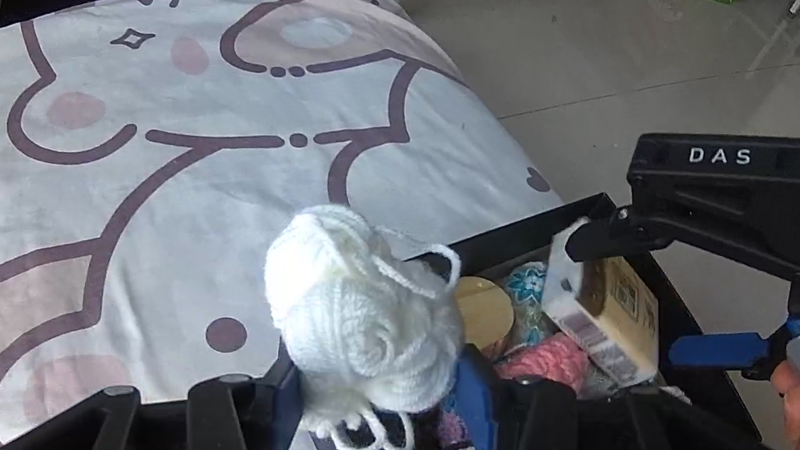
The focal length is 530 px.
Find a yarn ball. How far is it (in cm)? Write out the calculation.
Location: (367, 341)
Edge pixels: (280, 335), (463, 324)
Size in the image = sqrt((463 - 280)^2 + (335 - 324)^2) = 183 px
Physical size: about 4.9 cm
Depth = focal length * physical size / size in the image = 530 * 4.9 / 183 = 14.2 cm
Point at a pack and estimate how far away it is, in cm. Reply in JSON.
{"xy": [604, 319], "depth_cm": 21.7}
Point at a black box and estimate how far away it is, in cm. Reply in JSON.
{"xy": [533, 227], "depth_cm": 28.3}
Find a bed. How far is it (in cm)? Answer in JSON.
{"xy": [101, 156], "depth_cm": 31.5}
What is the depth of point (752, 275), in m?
0.65
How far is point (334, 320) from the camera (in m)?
0.13
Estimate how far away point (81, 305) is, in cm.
25.7
